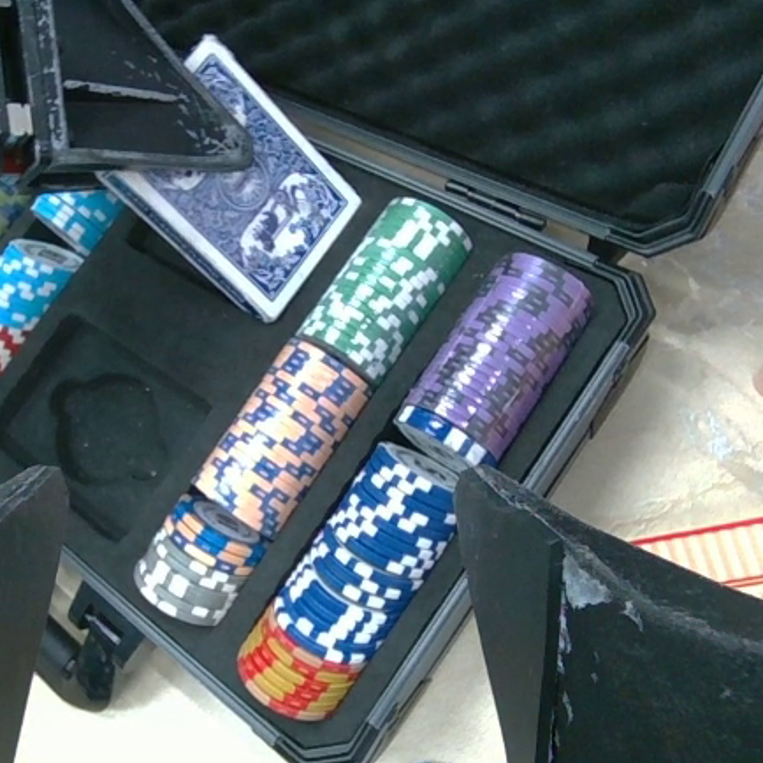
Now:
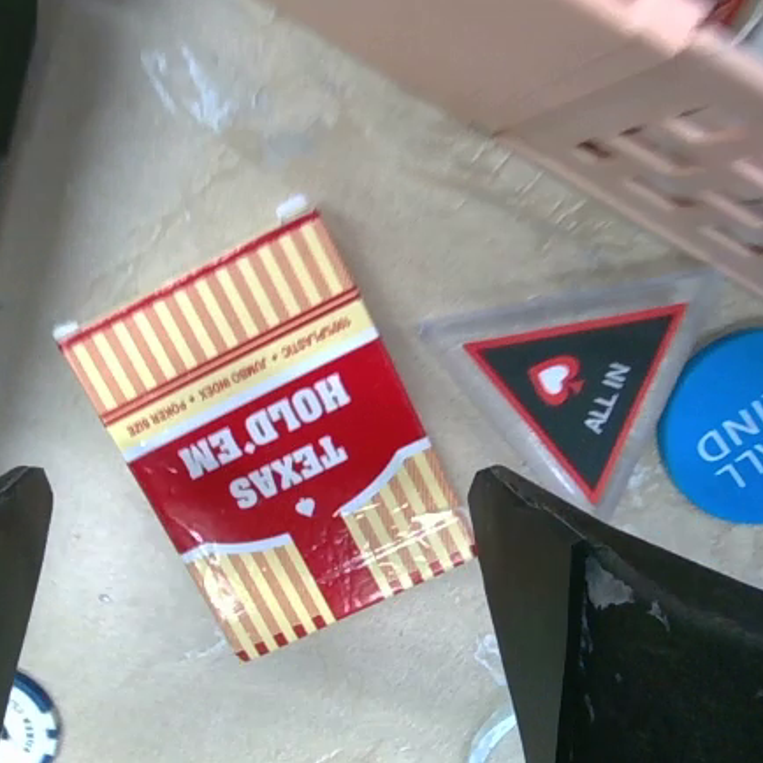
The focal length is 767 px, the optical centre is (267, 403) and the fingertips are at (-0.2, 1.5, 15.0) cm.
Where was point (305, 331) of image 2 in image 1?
out of view
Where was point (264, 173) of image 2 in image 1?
[750, 491]
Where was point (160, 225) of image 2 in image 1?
[670, 505]
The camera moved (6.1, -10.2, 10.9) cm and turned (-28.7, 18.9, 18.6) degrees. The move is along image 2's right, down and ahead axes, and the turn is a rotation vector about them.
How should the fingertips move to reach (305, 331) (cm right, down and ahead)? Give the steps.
In image 1: out of view, so can't triangulate
Depth ≈ 16.9 cm
Right of the camera = (x - centre x) * depth / focal length = (305 - 267) * 16.9 / 767 = 0.8 cm
Down from the camera = (y - centre y) * depth / focal length = (331 - 403) * 16.9 / 767 = -1.6 cm
From the fingertips = (right, down, depth) - fingertips = (0.8, -1.6, 16.9) - (-0.2, 1.5, 15.0) = (1.0, -3.1, 1.9) cm
Between the fingers? no
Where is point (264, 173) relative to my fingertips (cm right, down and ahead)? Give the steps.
In image 1: (750, 491)
Lens distortion: small
Without the rotation = (750, 491) rotated by (28.7, -18.9, -18.6) degrees = (421, -11)
Parallax in y = -11 - 173 = -184 px
Pixels from centre = -11 - 403 = -414 px
Depth = (focal length * move down - pixels from centre * move ahead) / parallax = (767 * (-10.2) - (-414) * 10.9) / (-184) = (-7823.4 - (-4512.6)) / (-184) = -3310.8 / (-184) = 18.0 cm
Right of the camera = (x - centre x) * depth / focal length = (264 - 267) * 18.0 / 767 = -0.1 cm
Down from the camera = (y - centre y) * depth / focal length = (173 - 403) * 18.0 / 767 = -5.4 cm
From the fingertips = (right, down, depth) - fingertips = (-0.1, -5.4, 18.0) - (-0.2, 1.5, 15.0) = (0.1, -6.9, 3.0) cm
Between the fingers? no
